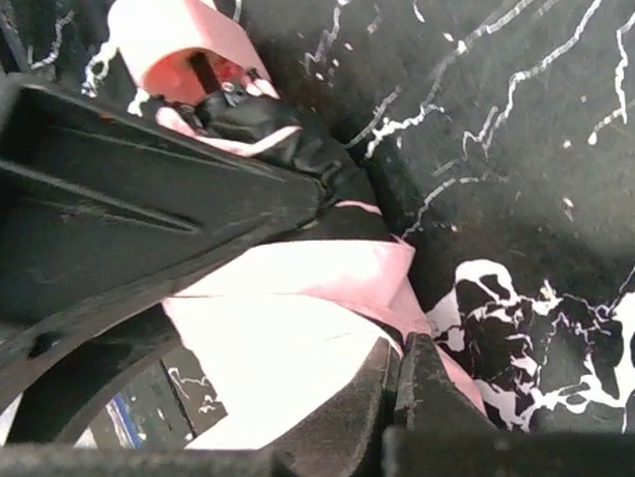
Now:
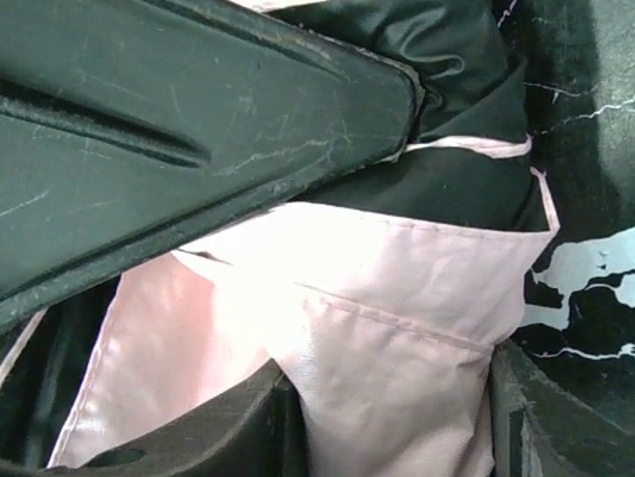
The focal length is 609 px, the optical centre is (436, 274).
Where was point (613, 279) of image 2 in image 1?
[444, 335]
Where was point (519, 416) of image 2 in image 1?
moved
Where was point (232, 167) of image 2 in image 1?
moved
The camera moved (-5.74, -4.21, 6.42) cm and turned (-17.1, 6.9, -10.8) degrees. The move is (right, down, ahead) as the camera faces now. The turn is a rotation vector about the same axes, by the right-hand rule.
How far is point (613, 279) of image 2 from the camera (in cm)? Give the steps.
In image 1: (444, 335)
Lens distortion: small
Corrected for the turn = (444, 335) rotated by (17.1, -6.9, 10.8) degrees = (375, 145)
Shift in x = 375 - 613 = -238 px
Pixels from centre = 375 - 436 = -61 px
Depth = (focal length * move right - pixels from centre * move ahead) / shift = (609 * (-5.74) - (-61) * 6.42) / (-238) = (-3495.66 - (-391.62)) / (-238) = -3104.04 / (-238) = 13.0 cm
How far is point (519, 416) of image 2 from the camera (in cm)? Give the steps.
In image 1: it moved, so can't triangulate
Estimated depth ~ 10.0 cm
